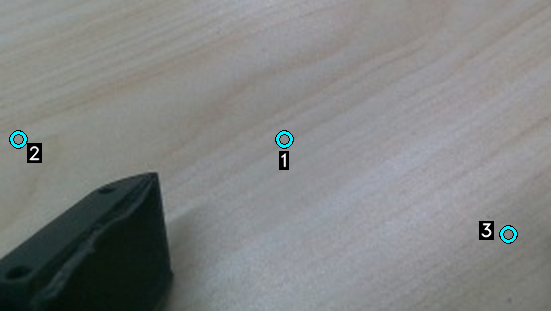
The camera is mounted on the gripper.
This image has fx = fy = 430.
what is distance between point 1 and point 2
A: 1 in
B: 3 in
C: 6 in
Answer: B
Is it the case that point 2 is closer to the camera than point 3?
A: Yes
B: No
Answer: B
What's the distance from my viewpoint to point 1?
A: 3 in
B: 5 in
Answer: B
